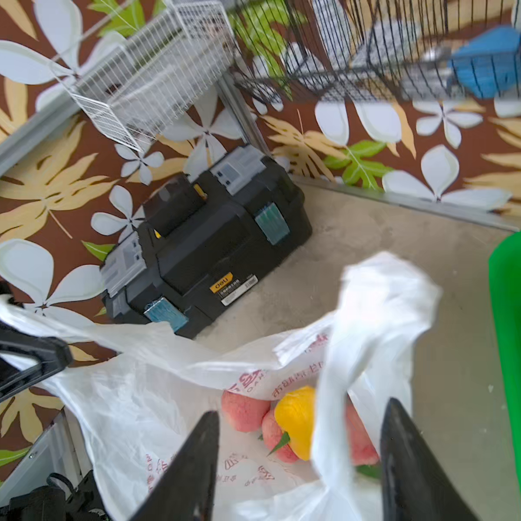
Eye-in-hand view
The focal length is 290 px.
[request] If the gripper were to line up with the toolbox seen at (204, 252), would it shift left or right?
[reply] left
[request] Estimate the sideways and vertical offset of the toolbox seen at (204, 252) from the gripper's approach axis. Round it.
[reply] 0.13 metres to the left / 0.13 metres down
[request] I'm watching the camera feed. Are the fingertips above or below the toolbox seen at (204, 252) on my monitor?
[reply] below
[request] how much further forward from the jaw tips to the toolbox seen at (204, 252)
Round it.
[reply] ~0.41 metres
